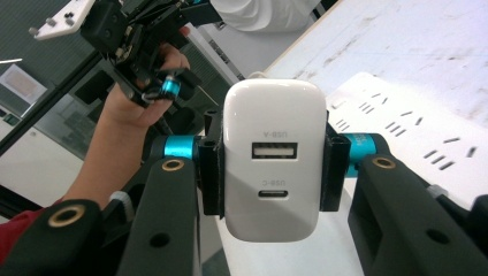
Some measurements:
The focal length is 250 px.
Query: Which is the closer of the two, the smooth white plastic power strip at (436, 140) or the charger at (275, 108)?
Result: Closer: the charger
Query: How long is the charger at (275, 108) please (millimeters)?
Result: Roughly 57 millimeters at its longest.
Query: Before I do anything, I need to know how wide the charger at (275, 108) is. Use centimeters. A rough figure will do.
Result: 3 centimeters wide.
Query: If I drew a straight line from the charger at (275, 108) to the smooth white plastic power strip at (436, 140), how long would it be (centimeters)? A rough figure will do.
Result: 14 centimeters
